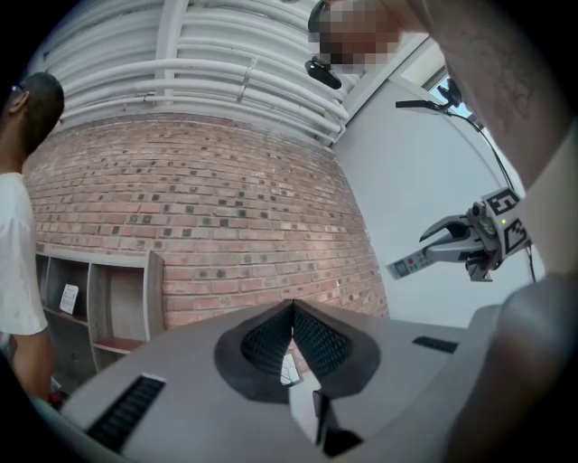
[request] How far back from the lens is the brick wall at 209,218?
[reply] around 23.4 inches
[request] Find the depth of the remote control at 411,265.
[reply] around 8.0 inches
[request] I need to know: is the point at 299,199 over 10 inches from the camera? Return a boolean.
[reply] true
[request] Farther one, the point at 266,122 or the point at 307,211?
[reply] the point at 266,122
